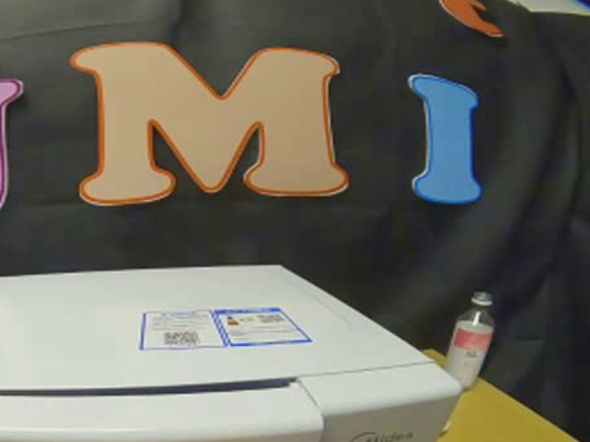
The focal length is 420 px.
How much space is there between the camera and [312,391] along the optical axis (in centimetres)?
14.4

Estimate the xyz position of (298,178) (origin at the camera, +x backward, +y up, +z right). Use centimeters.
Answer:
(-56.9, 6.7, 0.6)

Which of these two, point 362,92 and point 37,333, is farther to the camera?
point 362,92

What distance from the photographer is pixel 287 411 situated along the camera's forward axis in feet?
0.42

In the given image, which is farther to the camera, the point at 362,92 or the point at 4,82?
the point at 362,92

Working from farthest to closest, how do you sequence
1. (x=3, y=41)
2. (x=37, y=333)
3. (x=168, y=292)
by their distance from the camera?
(x=3, y=41), (x=168, y=292), (x=37, y=333)

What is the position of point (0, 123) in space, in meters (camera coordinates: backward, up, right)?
(-0.428, 0.175, -0.363)

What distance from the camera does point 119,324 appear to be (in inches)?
7.73

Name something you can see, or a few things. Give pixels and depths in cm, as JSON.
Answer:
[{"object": "white microwave", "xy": [32, 441], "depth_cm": 9.3}]

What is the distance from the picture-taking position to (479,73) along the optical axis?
2.020 ft

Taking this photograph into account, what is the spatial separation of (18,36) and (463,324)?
2.554 feet

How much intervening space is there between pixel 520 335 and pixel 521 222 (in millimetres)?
214

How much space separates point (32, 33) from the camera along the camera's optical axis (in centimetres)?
44.0

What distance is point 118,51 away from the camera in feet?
1.57

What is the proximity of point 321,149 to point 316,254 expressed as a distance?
0.561ft

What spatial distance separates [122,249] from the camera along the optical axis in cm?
49.8

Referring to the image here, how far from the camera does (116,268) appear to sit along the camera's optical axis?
0.50 m

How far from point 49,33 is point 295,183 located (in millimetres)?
425
